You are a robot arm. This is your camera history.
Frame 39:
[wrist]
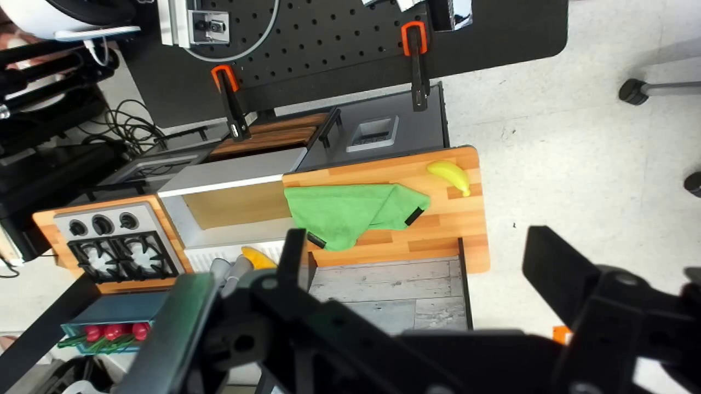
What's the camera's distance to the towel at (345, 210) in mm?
822
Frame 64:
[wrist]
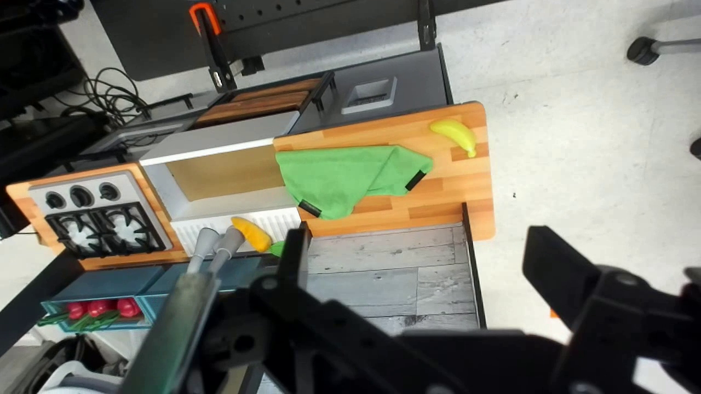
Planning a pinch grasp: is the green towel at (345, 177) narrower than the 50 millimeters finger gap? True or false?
false
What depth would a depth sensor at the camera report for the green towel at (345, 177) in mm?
764
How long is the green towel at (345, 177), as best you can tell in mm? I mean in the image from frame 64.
266
